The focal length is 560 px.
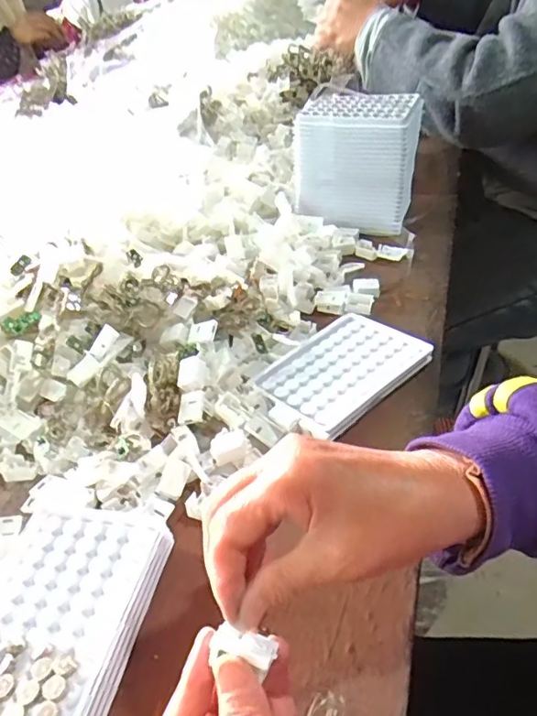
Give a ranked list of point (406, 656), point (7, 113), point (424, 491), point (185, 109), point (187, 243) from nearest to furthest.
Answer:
point (424, 491), point (406, 656), point (187, 243), point (185, 109), point (7, 113)

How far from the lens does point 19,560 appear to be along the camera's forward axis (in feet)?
1.15

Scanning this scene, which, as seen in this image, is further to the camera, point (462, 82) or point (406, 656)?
point (462, 82)

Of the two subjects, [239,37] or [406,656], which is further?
[239,37]

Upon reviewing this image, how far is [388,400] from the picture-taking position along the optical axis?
438 mm

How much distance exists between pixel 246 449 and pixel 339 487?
0.17 m

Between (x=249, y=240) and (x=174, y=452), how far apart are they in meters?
0.32

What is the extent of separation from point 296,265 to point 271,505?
1.235 feet

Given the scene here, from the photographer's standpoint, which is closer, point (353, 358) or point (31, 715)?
point (31, 715)

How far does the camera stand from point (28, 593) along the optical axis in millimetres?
332

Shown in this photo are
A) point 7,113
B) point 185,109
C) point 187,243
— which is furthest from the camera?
point 7,113

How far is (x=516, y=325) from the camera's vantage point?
2.780 ft

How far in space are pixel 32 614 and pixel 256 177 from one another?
0.60 metres

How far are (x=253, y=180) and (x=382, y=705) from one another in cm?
62.0

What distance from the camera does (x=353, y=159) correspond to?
624 mm

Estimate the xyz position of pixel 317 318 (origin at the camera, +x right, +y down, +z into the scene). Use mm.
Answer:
(48, -39, 549)

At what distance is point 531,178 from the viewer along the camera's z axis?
2.573ft

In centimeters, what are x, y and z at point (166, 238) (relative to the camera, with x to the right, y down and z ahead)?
(-12.1, -14.2, 66.2)

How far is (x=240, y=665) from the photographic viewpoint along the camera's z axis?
0.23 meters

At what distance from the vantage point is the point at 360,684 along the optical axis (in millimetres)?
292

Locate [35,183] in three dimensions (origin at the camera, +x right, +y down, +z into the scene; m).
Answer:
(-0.387, -0.290, 0.929)

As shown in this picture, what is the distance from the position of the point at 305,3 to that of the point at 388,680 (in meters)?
2.08

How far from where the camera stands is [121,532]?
35.5cm
